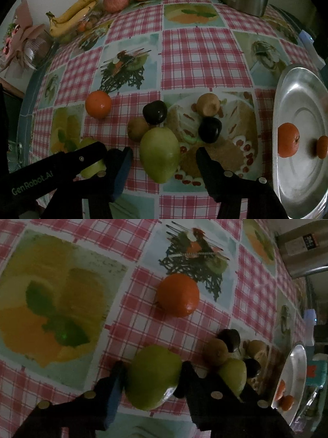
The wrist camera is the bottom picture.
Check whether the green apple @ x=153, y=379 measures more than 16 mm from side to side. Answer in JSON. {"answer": true}
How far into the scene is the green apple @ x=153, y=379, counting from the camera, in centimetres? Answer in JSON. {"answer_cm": 10}
